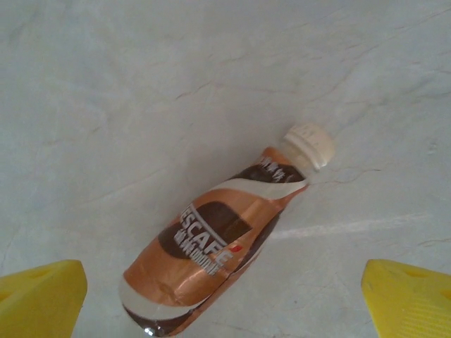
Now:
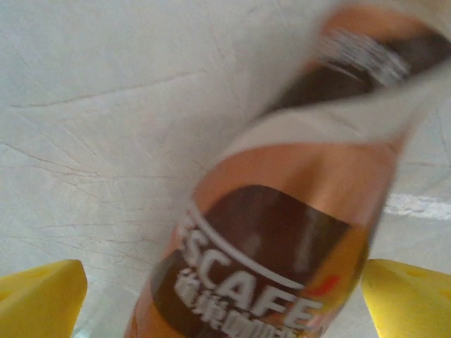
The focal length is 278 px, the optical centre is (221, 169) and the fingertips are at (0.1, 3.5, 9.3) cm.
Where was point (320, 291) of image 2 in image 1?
[232, 250]
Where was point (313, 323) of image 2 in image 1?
[227, 264]
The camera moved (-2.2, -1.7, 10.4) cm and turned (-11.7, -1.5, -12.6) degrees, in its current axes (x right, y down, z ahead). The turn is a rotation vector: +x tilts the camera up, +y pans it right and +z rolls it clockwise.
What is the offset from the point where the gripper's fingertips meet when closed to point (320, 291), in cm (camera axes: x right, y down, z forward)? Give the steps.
Match in image 1: (232, 250)
Lens distortion: small
Without the rotation = (232, 250) rotated by (11.7, 1.5, 12.6) degrees = (228, 193)
Parallax in y = 193 - 291 = -98 px
Pixels from centre = 193 - 169 = 24 px
Depth = (focal length * move down - pixels from centre * move ahead) / parallax = (278 * (-1.7) - 24 * 10.4) / (-98) = (-472.6 - 249.6) / (-98) = -722.2 / (-98) = 7.4 cm
Right of the camera = (x - centre x) * depth / focal length = (320 - 221) * 7.4 / 278 = 2.6 cm
Down from the camera = (y - centre y) * depth / focal length = (291 - 169) * 7.4 / 278 = 3.2 cm
Offset = (right, down, depth) - fingertips = (2.6, 3.2, 7.4) - (0.1, 3.5, 9.3) = (2.5, -0.3, -1.9) cm
If I closed now, would that point be between the fingertips? maybe
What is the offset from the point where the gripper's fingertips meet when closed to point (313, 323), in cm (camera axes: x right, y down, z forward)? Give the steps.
Match in image 1: (227, 264)
Lens distortion: small
Without the rotation = (227, 264) rotated by (11.7, 1.5, 12.6) degrees = (220, 204)
Parallax in y = 204 - 323 = -119 px
Pixels from centre = 204 - 169 = 35 px
Depth = (focal length * move down - pixels from centre * move ahead) / parallax = (278 * (-1.7) - 35 * 10.4) / (-119) = (-472.6 - 364) / (-119) = -836.6 / (-119) = 7.0 cm
Right of the camera = (x - centre x) * depth / focal length = (313 - 221) * 7.0 / 278 = 2.3 cm
Down from the camera = (y - centre y) * depth / focal length = (323 - 169) * 7.0 / 278 = 3.9 cm
Offset = (right, down, depth) - fingertips = (2.3, 3.9, 7.0) - (0.1, 3.5, 9.3) = (2.2, 0.4, -2.3) cm
If I closed now, would that point be between the fingertips? maybe
